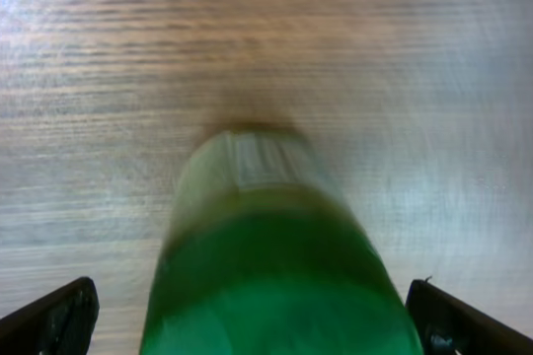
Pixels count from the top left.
[INFO] lateral and vertical fingertip move to the green container near <272, 286>: Right: 0.00 m and up: 0.03 m
